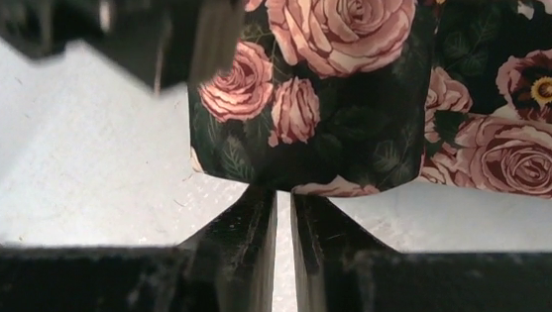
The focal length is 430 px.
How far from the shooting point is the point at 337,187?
9.7cm

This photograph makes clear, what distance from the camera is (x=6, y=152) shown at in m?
0.20

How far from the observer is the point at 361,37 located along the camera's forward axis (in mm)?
85

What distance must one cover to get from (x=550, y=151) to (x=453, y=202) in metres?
0.03

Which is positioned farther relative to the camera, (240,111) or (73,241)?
(73,241)

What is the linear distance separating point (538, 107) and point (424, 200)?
0.04m

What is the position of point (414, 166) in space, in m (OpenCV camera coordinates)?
(0.033, 0.002, 0.100)

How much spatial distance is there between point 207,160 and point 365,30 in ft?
0.17

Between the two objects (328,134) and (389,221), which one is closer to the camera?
(328,134)

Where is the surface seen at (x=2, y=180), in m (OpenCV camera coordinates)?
(-0.129, 0.011, 0.204)

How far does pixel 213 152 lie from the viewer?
109mm

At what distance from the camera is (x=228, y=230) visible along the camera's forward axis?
9.2cm

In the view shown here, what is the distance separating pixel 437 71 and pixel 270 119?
0.166ft

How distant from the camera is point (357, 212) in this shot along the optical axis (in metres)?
0.15

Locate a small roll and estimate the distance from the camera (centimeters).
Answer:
[326, 85], 9.0 centimeters

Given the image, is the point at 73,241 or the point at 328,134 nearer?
the point at 328,134

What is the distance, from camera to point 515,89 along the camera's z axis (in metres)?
0.11

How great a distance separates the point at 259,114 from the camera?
98mm
